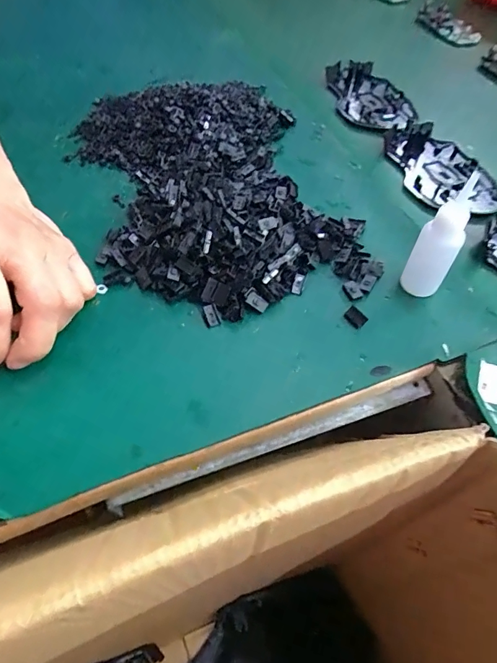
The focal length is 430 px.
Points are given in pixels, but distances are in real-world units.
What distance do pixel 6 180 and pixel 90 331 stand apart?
12.3cm

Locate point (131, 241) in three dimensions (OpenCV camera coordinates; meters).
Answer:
(-0.078, -0.060, 0.284)

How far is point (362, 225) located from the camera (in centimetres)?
30.4

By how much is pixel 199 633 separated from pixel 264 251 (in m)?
0.412

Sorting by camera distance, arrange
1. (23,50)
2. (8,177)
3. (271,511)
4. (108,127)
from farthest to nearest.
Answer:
1. (23,50)
2. (108,127)
3. (8,177)
4. (271,511)

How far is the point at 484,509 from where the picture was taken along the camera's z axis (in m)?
0.193

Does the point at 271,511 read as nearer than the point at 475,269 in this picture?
Yes

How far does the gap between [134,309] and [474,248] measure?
243 millimetres

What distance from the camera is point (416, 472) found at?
6.67 inches

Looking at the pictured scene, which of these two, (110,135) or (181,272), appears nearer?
(181,272)

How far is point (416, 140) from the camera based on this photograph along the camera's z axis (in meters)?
0.370

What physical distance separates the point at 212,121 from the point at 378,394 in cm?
25.3

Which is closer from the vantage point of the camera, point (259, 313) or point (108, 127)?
point (259, 313)

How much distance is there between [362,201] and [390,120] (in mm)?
122

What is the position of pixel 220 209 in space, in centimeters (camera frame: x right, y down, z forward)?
(-1.8, -7.8, 27.5)

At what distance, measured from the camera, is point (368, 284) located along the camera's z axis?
277 mm

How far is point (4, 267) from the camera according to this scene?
224 mm

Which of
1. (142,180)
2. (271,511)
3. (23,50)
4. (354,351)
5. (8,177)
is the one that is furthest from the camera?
(23,50)

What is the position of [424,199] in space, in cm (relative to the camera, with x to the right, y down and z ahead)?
(14.0, -10.5, 34.0)

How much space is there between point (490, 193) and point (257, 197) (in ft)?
0.638

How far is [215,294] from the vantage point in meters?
0.264

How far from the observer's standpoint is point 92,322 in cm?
26.5

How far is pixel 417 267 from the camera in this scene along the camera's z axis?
26.1 centimetres
